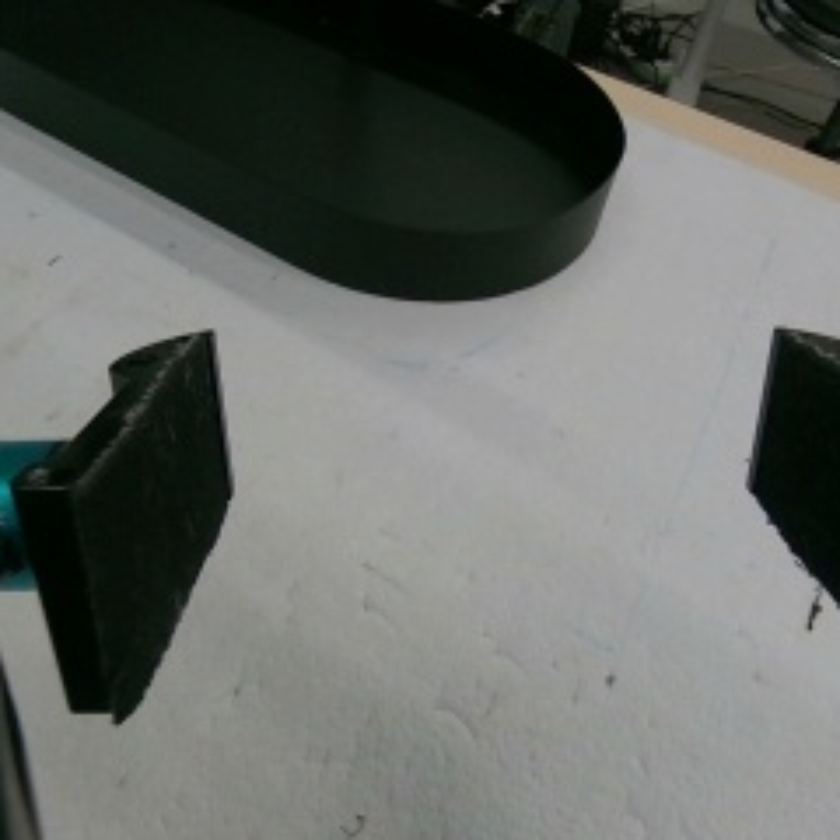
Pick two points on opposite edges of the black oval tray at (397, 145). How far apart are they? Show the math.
True span ≈ 20.4 cm
Edge pixels: (78, 150), (621, 150)
Span in the image = 621 − 78 = 543 px
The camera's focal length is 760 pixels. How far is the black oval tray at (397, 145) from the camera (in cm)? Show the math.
Depth = focal length × true span / span in the image = 760 × 20.4 / 543 = 28.6 cm
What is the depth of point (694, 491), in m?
0.22
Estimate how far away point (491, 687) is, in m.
0.17
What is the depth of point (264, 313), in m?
0.24
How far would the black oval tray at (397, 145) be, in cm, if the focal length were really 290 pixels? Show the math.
Depth = focal length × true span / span in the image = 290 × 20.4 / 543 = 10.9 cm
